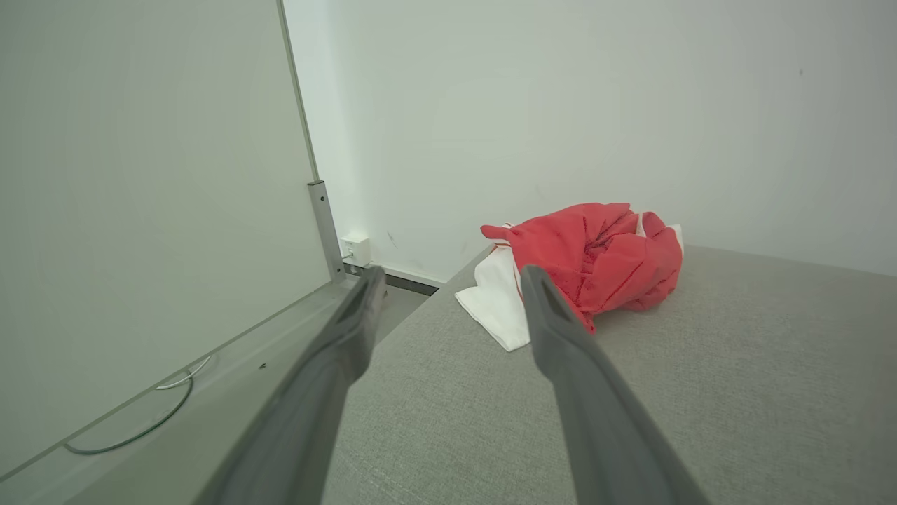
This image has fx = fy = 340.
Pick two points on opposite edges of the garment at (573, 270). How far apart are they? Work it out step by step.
Real size ≈ 26.4 cm
Opposite edges: (456, 297), (682, 246)
Size in the image = √((682 - 456)² + (297 - 246)²) = 232 px
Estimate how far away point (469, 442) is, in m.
0.254
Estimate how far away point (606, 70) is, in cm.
61.4
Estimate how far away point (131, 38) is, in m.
0.555
